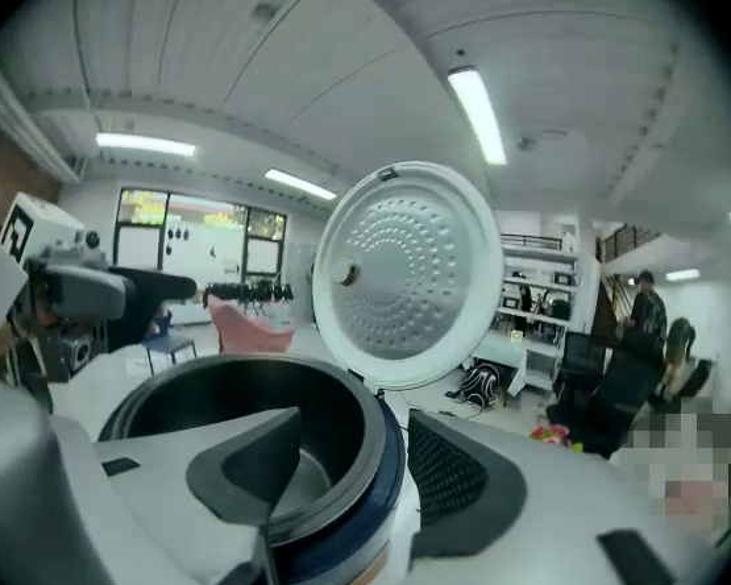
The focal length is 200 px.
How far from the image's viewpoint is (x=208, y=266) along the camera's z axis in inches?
122.02

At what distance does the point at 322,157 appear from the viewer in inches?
101.62

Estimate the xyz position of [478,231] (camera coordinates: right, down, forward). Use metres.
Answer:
(0.097, -0.054, 0.157)

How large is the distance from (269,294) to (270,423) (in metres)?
3.34

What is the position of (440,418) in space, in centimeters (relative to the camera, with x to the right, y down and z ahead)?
(3.6, 5.8, 7.9)

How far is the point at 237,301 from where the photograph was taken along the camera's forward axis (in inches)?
106.24

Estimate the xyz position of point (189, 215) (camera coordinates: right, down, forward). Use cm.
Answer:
(-309.2, -145.8, 270.3)

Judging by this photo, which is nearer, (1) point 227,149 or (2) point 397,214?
(2) point 397,214

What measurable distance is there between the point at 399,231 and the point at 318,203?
15.526ft

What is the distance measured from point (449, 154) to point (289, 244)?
3.45m

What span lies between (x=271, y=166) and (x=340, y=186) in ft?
3.79

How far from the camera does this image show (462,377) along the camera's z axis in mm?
2429

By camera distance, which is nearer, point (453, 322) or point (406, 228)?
point (453, 322)

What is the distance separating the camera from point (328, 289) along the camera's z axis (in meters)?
0.31

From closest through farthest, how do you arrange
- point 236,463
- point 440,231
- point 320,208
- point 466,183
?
point 236,463
point 466,183
point 440,231
point 320,208

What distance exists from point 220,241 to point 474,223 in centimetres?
427.5

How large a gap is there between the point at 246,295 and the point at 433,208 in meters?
3.21

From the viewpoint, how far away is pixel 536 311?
2.31 m

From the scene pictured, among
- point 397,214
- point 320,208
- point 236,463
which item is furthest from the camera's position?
point 320,208

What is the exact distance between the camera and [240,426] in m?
0.06

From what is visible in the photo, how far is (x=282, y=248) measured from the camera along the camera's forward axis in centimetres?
422.8

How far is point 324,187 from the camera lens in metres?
3.00

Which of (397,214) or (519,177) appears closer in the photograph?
(397,214)
